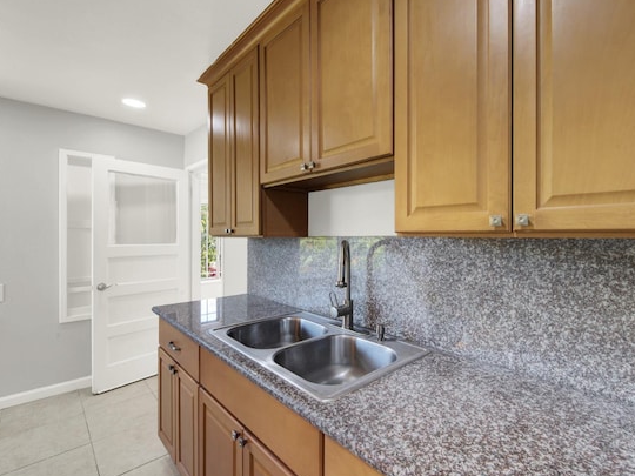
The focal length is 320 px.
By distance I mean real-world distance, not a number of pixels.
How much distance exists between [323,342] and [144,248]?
2.32 metres

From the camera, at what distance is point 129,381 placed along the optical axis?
9.69 feet

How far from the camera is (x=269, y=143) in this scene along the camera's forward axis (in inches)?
61.3

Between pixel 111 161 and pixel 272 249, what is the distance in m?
1.78

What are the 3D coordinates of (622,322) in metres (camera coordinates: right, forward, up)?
(0.81, 0.82, -0.23)

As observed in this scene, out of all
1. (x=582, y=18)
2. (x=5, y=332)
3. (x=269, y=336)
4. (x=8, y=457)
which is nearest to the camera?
(x=582, y=18)

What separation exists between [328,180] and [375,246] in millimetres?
389

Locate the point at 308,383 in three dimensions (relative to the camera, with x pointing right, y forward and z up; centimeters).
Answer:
(-2, 95, -43)

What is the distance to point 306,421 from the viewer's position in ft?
2.81

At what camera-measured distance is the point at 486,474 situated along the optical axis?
59 cm

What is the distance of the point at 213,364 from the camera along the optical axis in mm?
1327

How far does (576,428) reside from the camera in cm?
72

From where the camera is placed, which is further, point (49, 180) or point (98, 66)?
point (49, 180)

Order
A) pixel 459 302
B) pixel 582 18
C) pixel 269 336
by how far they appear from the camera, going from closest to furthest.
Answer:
pixel 582 18, pixel 459 302, pixel 269 336

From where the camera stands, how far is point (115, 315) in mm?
2852

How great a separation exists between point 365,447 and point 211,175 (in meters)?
1.83

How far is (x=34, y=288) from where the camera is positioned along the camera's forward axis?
271cm

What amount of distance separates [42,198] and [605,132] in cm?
353

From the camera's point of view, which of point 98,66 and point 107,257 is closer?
point 98,66

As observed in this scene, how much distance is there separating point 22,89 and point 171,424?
2575 millimetres

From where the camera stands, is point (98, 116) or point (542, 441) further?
point (98, 116)

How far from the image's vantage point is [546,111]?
699 millimetres

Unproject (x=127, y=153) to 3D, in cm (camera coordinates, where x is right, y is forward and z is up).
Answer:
(-180, 312, 81)
